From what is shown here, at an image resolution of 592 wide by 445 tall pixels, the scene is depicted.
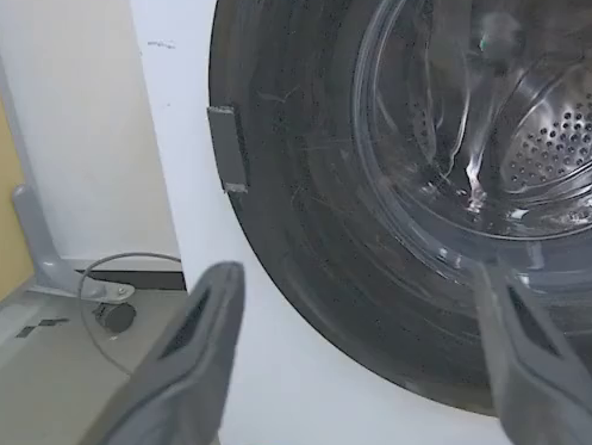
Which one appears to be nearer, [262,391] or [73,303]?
[262,391]

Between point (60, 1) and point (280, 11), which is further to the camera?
point (60, 1)

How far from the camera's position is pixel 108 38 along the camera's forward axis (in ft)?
3.246

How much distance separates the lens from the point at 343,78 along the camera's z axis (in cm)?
41.6

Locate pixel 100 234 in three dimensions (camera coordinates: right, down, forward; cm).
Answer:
(-36.9, 2.4, 116.7)

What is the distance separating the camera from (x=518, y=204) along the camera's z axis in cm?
47.0

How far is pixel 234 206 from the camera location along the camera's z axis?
43.9 centimetres

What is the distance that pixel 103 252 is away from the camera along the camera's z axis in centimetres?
118.3

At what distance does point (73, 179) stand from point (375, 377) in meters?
0.803

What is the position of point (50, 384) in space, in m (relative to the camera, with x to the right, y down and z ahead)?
(-0.385, 0.258, 0.964)

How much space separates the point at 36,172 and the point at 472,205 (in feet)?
2.955

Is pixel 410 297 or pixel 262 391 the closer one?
pixel 410 297

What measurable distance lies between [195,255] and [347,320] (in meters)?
0.137

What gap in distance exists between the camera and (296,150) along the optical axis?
16.52 inches

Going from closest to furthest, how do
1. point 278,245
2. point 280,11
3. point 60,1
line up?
point 280,11 < point 278,245 < point 60,1

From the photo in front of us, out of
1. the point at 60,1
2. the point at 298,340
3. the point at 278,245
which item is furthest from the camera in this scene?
the point at 60,1

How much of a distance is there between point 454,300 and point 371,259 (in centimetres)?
7.4

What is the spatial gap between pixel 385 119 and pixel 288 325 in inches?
7.59

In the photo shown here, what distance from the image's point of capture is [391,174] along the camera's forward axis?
46.2 centimetres

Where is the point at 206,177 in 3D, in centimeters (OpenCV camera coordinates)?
(-6.7, -3.4, 45.8)

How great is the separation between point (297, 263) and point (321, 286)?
0.027 metres

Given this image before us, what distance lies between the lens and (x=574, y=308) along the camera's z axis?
0.429m

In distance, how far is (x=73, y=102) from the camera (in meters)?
1.052
